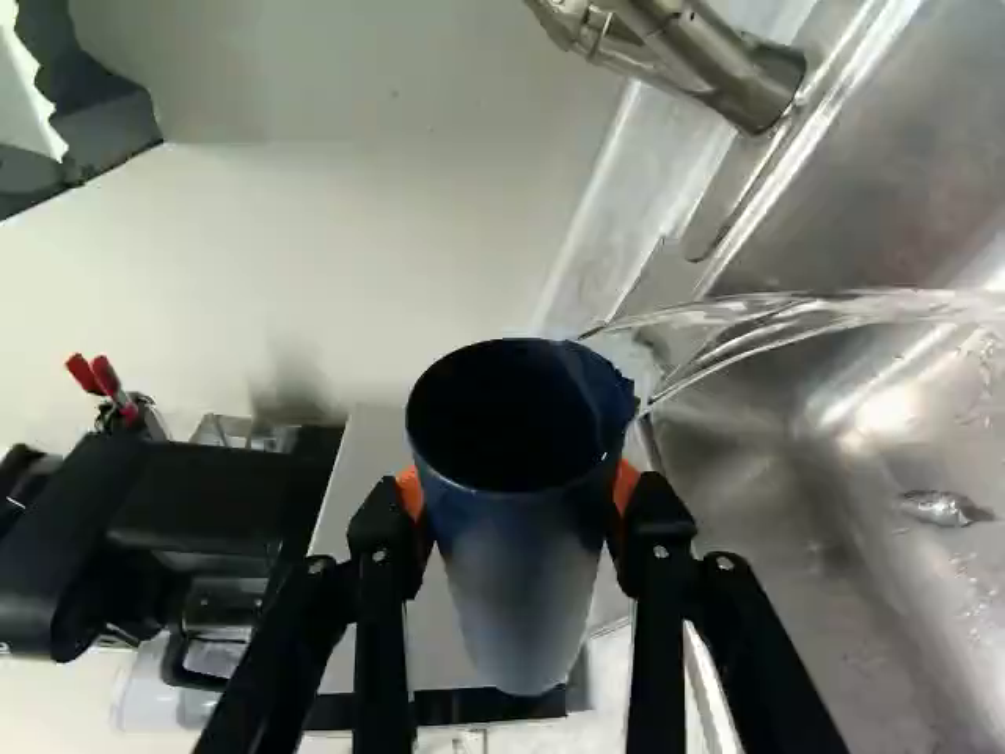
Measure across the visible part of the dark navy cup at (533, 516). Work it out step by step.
Physical size: about 5.8 cm
Opposite edges: (423, 491), (604, 532)
Size in pixels = sqrt((604 - 423)^2 + (532 - 491)^2) = 186 px
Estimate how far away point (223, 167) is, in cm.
38.7
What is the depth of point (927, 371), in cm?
33.1
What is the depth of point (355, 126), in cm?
36.8
